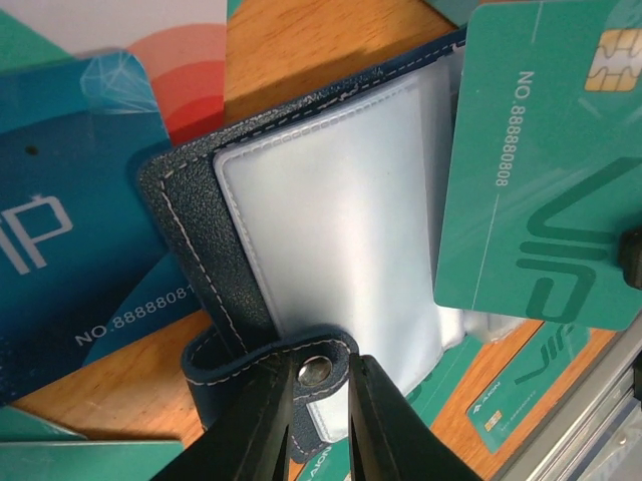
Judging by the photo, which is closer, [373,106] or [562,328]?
[373,106]

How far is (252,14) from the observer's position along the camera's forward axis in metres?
0.075

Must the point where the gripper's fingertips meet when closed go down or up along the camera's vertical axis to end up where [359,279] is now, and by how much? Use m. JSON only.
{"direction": "up", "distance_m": 0.023}

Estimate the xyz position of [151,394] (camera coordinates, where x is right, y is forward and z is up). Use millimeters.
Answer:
(-39, 91, -37)

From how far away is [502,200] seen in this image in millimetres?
97

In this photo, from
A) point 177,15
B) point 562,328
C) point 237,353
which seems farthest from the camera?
point 562,328

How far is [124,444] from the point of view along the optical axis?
0.090 metres

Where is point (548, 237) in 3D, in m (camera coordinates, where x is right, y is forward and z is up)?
(0.059, 0.099, 0.000)

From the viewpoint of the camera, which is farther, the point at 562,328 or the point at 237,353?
the point at 562,328

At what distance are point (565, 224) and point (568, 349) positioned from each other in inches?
5.72

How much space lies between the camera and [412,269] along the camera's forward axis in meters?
0.111

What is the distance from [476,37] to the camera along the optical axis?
0.257 feet

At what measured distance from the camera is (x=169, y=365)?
3.56 inches

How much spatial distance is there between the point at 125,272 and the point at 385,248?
6.0cm

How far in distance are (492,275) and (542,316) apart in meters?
0.021

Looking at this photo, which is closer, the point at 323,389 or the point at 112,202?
the point at 112,202

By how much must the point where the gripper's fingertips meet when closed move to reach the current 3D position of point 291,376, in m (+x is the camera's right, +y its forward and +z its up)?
(-0.007, -0.008, 0.003)

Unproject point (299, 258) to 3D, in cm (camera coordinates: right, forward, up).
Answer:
(-0.4, 8.8, -0.5)

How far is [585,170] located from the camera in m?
0.087

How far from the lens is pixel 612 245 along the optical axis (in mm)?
95

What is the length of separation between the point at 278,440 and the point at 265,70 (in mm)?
77

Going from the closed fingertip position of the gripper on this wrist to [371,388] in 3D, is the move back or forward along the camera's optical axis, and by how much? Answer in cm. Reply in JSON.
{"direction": "back", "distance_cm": 2.2}

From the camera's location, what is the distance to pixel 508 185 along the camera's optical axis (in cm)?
9.4

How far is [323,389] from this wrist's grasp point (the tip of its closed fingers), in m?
0.008

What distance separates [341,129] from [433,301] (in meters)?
0.067

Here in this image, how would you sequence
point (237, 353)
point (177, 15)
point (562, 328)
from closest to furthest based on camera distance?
point (177, 15) → point (237, 353) → point (562, 328)

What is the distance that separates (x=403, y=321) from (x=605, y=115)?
0.231 feet
